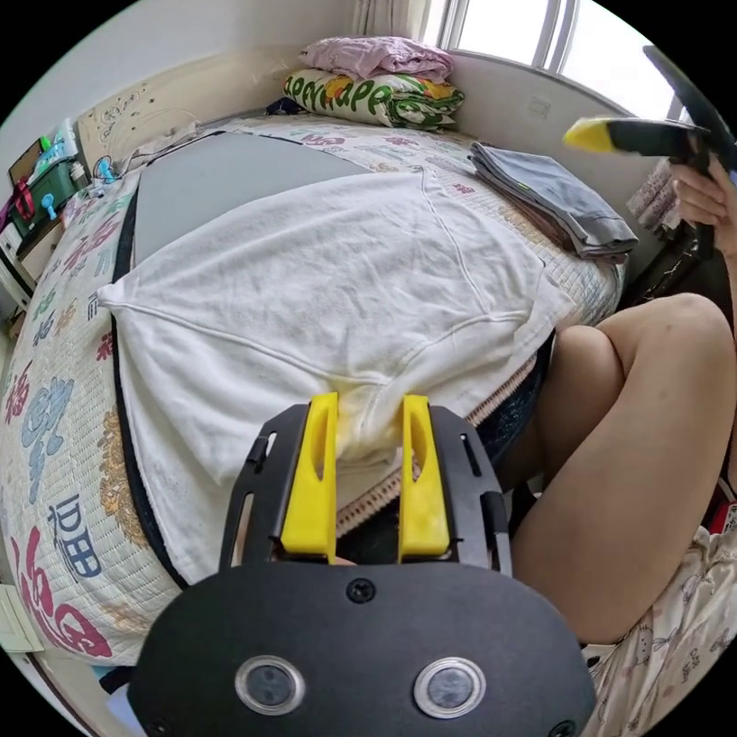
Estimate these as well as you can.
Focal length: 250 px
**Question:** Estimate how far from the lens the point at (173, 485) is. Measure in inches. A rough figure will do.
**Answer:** That's 7 in.

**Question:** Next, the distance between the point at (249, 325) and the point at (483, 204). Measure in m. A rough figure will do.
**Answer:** That's roughly 0.66 m.

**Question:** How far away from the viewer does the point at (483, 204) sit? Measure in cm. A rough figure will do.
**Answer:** The point at (483, 204) sits about 56 cm away.

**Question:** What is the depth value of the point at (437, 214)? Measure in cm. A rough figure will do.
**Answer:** I'd say 38 cm.

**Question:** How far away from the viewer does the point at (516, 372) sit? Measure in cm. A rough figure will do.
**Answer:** Close to 31 cm.

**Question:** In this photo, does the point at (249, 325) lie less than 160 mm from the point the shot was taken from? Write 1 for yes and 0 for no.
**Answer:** 0

